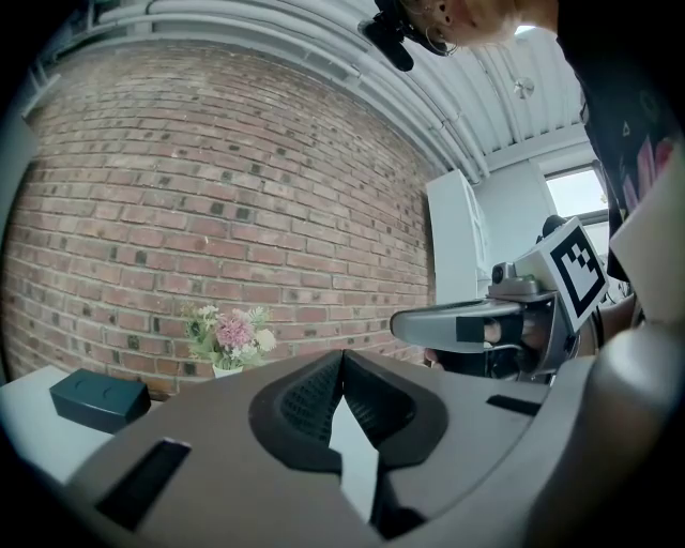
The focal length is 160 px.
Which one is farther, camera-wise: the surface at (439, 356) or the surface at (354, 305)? surface at (354, 305)
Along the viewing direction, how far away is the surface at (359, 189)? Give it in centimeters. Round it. 76
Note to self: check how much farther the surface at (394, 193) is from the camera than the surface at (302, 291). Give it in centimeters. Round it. 38
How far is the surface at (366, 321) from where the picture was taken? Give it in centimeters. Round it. 69
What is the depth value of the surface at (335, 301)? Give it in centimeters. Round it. 62
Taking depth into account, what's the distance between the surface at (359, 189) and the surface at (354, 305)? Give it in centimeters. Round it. 56
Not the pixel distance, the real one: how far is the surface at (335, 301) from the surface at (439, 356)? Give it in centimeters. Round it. 50
